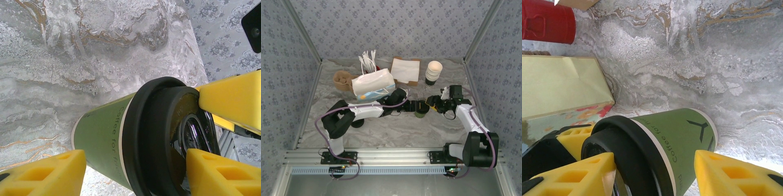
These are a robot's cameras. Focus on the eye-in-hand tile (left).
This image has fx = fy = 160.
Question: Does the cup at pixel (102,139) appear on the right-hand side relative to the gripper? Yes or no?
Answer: No

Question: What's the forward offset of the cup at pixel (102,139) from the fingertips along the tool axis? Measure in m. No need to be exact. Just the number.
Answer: 0.02

